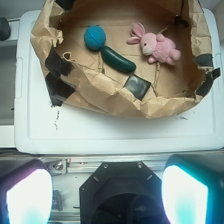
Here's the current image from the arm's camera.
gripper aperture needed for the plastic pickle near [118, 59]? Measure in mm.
26
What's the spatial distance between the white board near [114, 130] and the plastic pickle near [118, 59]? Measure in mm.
131
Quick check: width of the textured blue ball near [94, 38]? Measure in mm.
39
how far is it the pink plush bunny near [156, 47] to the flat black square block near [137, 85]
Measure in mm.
75
